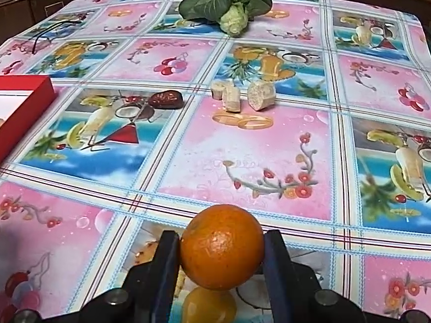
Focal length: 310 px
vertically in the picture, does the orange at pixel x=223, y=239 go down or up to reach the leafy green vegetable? up
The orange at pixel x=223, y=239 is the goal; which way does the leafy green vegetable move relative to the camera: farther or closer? closer
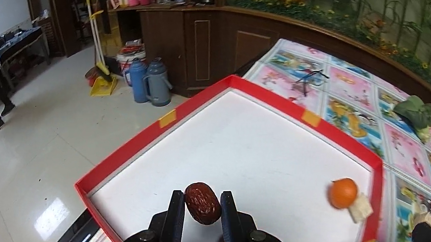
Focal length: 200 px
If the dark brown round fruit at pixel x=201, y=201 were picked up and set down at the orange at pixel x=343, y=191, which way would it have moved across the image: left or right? right
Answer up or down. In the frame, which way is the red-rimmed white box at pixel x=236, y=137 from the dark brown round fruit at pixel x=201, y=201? up
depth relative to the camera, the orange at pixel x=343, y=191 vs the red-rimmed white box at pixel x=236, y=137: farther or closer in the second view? closer
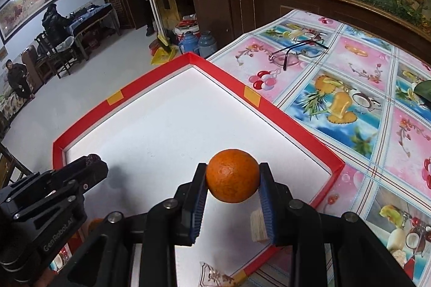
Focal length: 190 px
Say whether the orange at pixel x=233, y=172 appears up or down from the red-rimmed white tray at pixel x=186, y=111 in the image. down
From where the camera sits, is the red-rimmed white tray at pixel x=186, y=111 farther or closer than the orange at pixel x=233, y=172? farther
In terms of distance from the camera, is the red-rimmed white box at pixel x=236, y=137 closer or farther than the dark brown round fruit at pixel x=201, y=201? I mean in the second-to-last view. farther
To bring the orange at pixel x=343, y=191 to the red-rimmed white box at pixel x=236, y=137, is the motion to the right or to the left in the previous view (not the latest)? left
